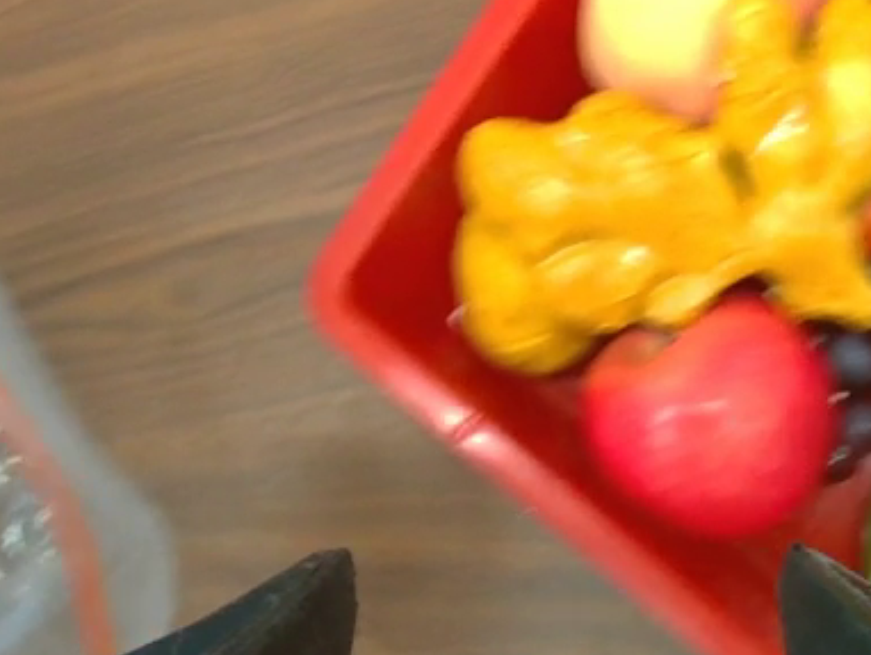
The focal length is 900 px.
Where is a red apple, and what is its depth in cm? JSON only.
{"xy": [707, 418], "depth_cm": 26.0}
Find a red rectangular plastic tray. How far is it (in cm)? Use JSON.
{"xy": [379, 293], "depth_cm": 29.9}
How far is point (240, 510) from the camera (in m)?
0.39
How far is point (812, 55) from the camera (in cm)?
24.5
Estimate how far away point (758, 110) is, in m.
0.25
